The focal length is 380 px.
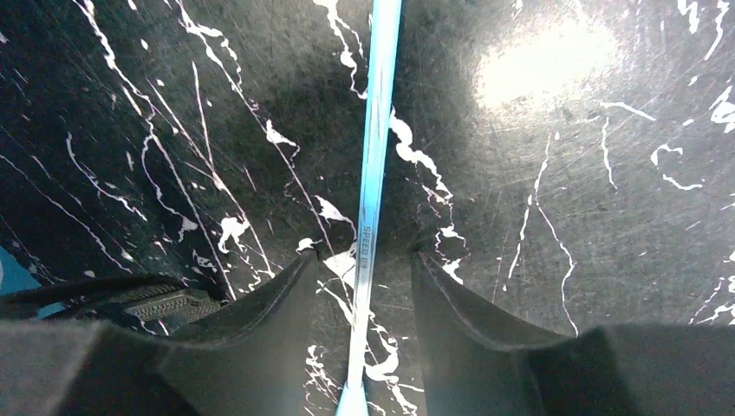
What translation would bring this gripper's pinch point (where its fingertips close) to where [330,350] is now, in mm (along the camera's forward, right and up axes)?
(43, -18, -51)

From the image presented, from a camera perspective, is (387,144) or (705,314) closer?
(387,144)

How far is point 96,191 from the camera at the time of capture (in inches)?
5.67

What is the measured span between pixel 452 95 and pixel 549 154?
0.124 ft

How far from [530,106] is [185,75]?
0.105m

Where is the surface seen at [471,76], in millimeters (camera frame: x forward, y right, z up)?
(108, 30, 39)

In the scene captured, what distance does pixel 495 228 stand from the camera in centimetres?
13.8

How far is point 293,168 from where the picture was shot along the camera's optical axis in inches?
5.14

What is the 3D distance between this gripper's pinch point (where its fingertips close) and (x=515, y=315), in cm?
7.3

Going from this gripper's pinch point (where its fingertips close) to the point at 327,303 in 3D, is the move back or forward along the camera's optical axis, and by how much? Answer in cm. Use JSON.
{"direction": "forward", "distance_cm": 2.2}

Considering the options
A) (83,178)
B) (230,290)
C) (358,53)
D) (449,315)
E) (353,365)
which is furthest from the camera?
(353,365)

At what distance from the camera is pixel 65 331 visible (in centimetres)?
3.3

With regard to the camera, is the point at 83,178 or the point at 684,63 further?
the point at 83,178

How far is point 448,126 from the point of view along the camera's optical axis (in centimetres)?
11.7

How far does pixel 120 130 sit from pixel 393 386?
0.583 ft

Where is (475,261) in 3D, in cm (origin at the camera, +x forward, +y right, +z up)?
(14.9, 4.3, -2.0)

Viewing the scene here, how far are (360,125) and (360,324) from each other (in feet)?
0.323

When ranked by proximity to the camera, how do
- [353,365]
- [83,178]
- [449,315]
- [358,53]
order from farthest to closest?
[353,365]
[83,178]
[358,53]
[449,315]

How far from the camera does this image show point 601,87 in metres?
0.106

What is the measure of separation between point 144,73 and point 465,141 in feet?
0.337

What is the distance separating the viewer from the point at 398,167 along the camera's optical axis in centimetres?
12.7

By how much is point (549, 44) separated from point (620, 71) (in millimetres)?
22

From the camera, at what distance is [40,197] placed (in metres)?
0.148

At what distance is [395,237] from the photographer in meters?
0.145

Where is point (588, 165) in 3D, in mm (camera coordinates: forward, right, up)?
(121, 72, 15)

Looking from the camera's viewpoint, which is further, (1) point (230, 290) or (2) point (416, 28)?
(1) point (230, 290)

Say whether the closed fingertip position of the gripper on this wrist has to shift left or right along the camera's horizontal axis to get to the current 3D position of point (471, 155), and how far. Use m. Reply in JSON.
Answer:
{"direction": "right", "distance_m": 0.035}
